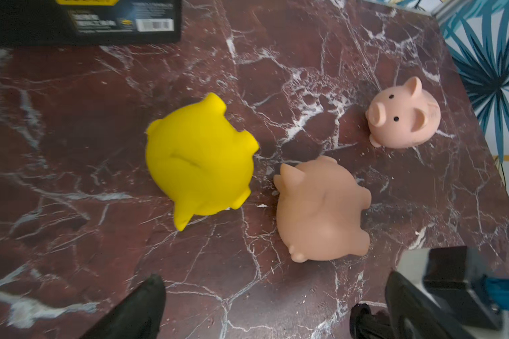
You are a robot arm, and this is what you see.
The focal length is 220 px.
Seen from the camera, does reaching the peach pig located at (321, 212) from its left put the hand between the yellow pig located at (197, 163) and the peach pig located at (321, 212)?
Answer:
Yes
To crop away whatever lies beyond the yellow pig located at (197, 163), on the side opposite the peach pig located at (321, 212), which edge of the image would you trim, right or left?
Answer:
Left
